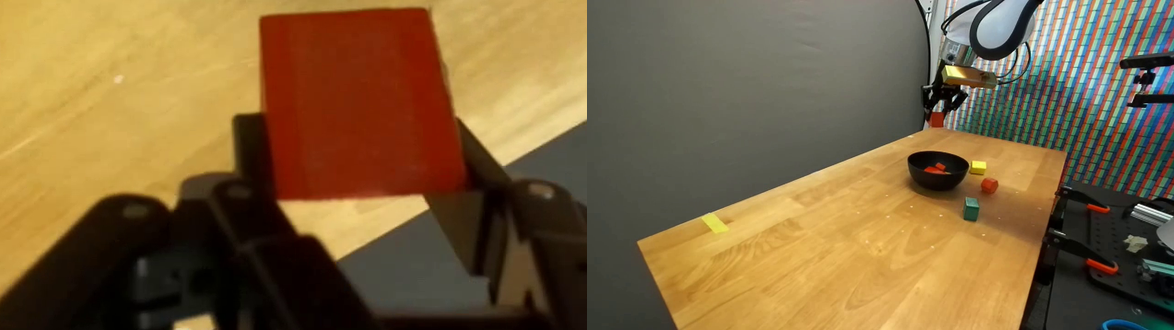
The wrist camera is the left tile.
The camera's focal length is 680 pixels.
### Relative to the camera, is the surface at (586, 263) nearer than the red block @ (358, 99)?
yes

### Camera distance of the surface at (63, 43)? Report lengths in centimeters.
31 cm

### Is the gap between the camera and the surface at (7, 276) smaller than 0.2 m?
no

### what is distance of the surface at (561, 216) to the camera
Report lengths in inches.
5 in

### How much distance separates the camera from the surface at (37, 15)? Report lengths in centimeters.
30 cm

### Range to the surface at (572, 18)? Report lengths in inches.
14 in

